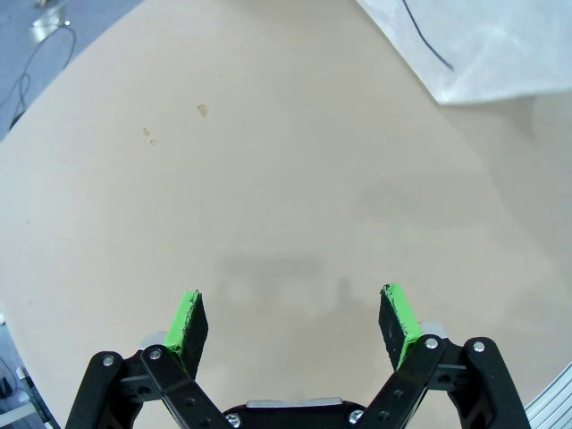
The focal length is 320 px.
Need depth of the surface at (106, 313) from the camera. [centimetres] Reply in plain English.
The range from the camera to the surface at (106, 313) is 26.8 centimetres.
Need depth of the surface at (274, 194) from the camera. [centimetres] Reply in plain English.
The range from the camera to the surface at (274, 194) is 25.4 centimetres.
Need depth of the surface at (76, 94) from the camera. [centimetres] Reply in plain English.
The range from the camera to the surface at (76, 94) is 29.7 centimetres.
